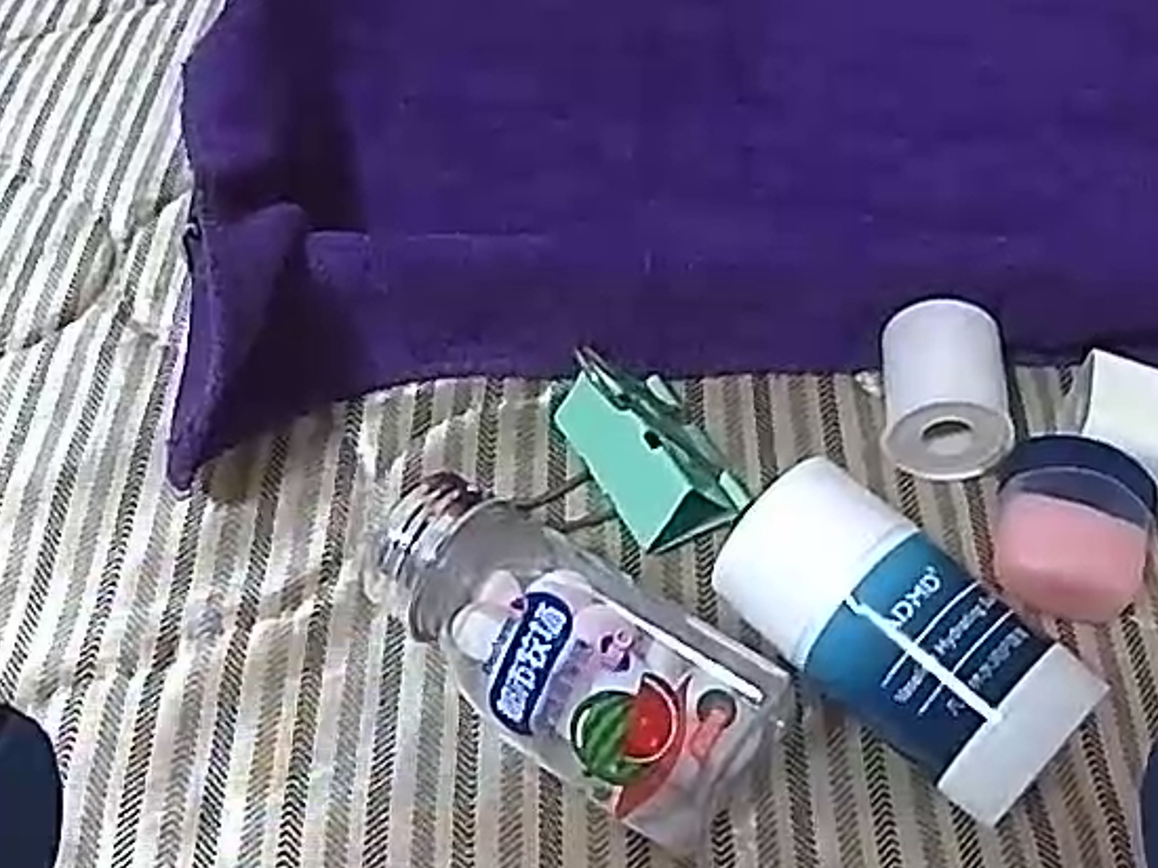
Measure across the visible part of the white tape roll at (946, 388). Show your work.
Physical size ≈ 4.1 cm
Edges: (948, 300), (948, 481)
Size in pixels = 481 − 300 = 181 px
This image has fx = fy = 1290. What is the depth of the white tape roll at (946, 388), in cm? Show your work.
Depth = focal length × physical size ÷ size in pixels = 1290 × 4.1 ÷ 181 = 29.2 cm
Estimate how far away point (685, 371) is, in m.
0.30
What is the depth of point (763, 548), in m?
0.24
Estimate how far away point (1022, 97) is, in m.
0.39
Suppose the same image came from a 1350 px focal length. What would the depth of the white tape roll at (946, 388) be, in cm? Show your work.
Depth = focal length × physical size ÷ size in pixels = 1350 × 4.1 ÷ 181 = 30.6 cm
